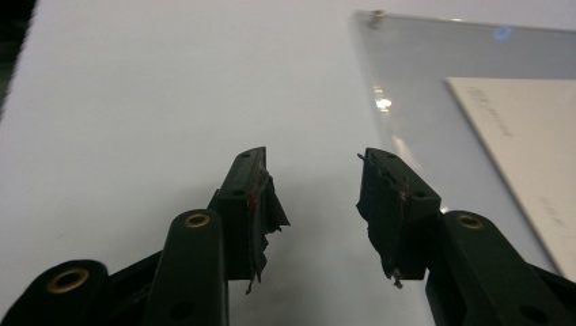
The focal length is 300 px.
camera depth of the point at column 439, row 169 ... 6.1 inches
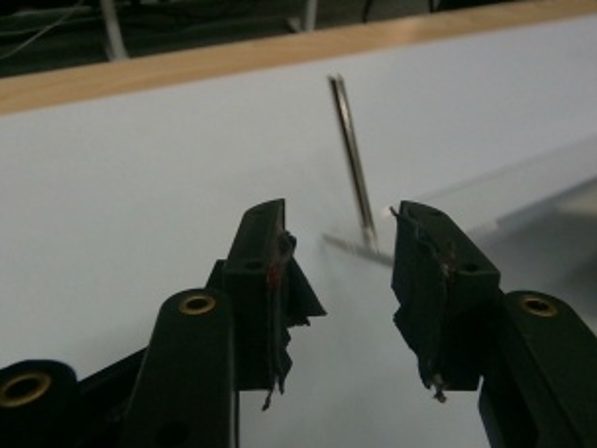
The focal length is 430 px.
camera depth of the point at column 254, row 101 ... 10.5 inches
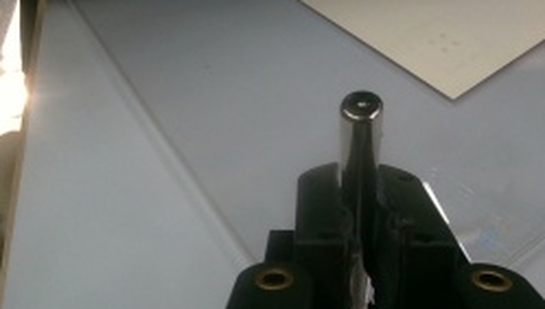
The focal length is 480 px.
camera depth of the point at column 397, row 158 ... 5.8 inches
